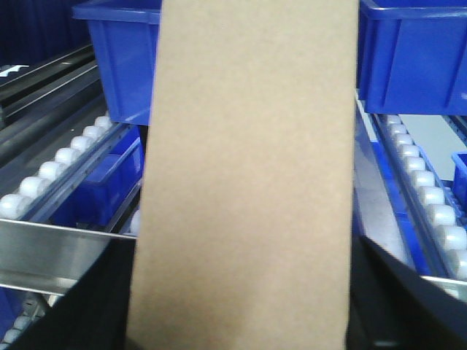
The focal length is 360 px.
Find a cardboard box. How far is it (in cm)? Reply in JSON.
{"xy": [244, 168], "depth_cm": 8.7}
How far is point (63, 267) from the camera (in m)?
0.352
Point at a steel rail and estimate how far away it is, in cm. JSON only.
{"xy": [44, 249], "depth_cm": 34.0}
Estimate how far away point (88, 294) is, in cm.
8.1
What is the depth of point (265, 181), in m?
0.086
